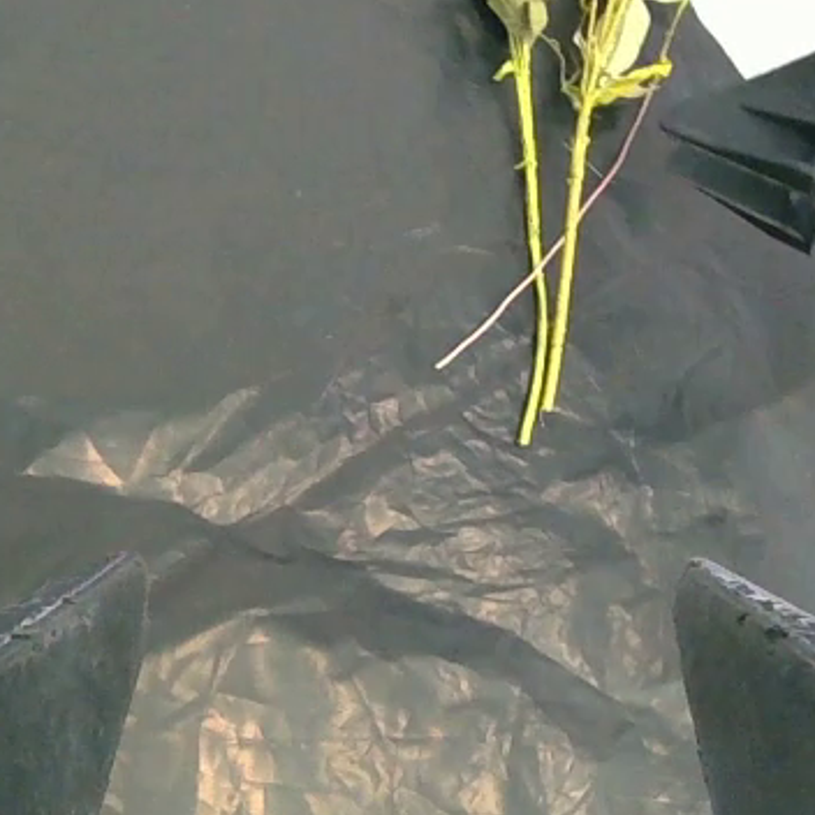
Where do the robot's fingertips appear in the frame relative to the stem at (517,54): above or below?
below

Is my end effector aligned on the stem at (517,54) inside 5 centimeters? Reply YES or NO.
NO

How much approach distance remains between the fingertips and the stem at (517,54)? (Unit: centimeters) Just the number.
38.9

